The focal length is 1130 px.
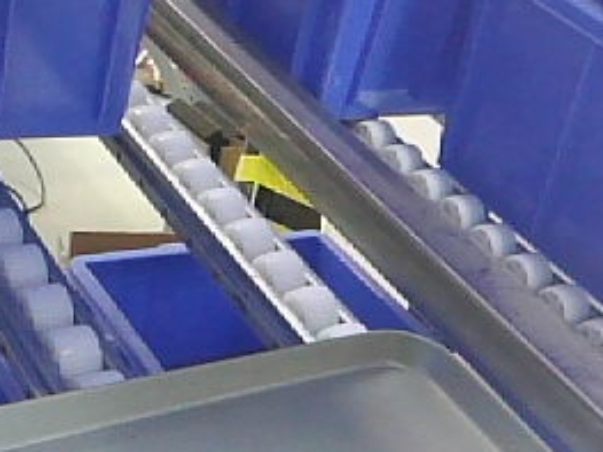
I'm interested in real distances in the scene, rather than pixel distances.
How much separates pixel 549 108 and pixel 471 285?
0.420 feet

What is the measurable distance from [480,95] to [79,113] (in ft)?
0.878

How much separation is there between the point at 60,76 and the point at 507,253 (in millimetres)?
300

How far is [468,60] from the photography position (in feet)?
2.539

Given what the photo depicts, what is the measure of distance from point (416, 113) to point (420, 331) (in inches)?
9.91

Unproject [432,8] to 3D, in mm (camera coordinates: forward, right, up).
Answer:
(813, 93, 155)

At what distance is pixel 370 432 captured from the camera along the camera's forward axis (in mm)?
538

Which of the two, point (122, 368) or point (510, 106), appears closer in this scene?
point (122, 368)

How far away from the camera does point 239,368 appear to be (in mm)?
539

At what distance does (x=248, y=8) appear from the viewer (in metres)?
0.892

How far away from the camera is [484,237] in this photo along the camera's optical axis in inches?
28.73

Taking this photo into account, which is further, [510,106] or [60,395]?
[510,106]

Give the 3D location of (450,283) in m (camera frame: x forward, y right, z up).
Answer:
(0.677, 0.090, -0.035)

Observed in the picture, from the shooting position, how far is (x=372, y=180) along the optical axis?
76.0 cm

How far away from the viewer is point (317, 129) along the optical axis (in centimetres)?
80.0

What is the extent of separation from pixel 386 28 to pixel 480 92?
87 millimetres

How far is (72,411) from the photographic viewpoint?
48.6 cm

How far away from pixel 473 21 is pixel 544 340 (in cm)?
24.9

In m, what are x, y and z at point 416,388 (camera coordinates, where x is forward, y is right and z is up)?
(0.577, 0.059, -0.084)

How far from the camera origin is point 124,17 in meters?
0.679
